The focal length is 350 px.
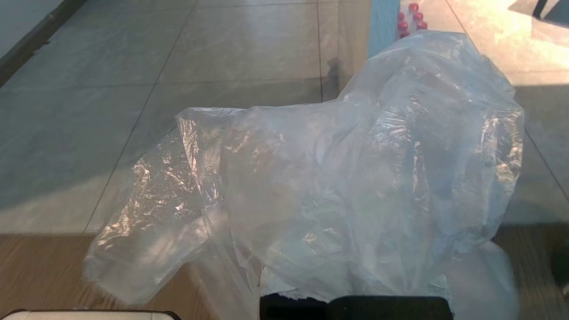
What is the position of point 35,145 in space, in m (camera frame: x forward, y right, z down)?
(1.139, -0.778, -0.045)

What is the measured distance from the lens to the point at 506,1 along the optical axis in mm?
1577

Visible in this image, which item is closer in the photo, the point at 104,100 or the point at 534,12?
the point at 104,100

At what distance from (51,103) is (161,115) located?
1.406ft

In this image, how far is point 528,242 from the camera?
2.655 feet

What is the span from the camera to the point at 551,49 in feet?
4.257

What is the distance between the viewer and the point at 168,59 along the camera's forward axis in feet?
4.663

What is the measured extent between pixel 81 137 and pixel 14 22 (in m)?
0.716

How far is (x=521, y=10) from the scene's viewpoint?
1.507 meters

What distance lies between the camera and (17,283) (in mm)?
833

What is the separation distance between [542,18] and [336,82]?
3.405 feet

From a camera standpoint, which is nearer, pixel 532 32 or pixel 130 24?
pixel 532 32

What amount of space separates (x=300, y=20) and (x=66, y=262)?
4.122ft

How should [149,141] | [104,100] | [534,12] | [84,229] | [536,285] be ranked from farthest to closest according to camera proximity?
[534,12] → [104,100] → [149,141] → [84,229] → [536,285]

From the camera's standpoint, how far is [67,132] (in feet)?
3.845

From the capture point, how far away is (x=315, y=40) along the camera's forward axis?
1.434 meters

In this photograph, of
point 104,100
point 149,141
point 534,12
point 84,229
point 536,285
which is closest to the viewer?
point 536,285

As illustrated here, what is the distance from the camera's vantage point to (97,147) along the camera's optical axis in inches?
43.79

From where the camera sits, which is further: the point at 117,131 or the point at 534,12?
the point at 534,12

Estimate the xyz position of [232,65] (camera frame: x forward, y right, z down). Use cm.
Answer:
(135.6, -19.9, -36.3)

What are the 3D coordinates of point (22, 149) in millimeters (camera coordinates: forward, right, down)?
(1136, -813, -35)

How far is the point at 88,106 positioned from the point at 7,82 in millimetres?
426

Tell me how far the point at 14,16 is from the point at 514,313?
193.7 centimetres
